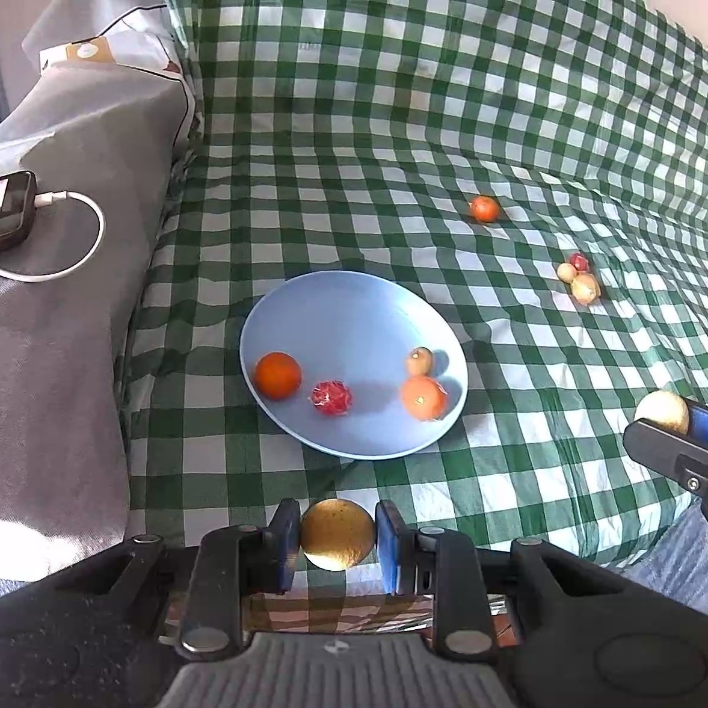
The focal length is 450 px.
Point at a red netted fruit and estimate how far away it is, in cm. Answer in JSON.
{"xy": [332, 397], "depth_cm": 33.9}
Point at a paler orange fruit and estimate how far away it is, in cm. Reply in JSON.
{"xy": [423, 397], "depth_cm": 35.0}
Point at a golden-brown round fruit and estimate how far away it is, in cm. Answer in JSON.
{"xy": [338, 534], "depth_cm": 13.3}
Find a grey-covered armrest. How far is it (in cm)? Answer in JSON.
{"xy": [22, 301], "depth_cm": 20.5}
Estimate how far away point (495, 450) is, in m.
0.368
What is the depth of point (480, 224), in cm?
54.0
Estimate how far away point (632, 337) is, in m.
0.495
